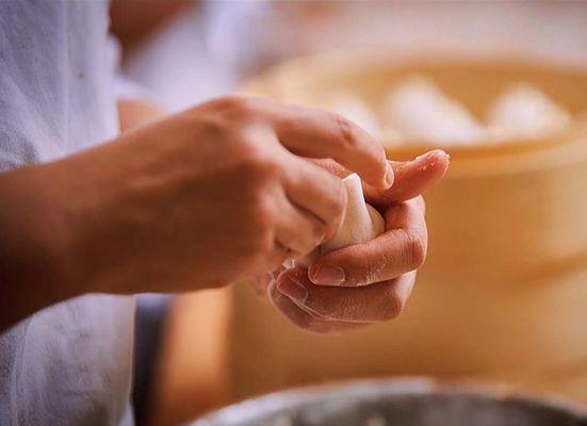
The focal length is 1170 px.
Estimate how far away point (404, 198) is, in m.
0.35
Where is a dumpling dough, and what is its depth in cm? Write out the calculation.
Location: (429, 114)
Edge pixels: (387, 96), (484, 136)
Size in pixels = sqrt((484 - 387)^2 + (136 - 96)^2) = 105 px
True size ≈ 6.0 cm
Distance = focal length * true size / size in pixels = 1170 * 6.0 / 105 = 66.9 cm
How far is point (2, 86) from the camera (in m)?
0.35
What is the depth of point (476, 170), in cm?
52.7
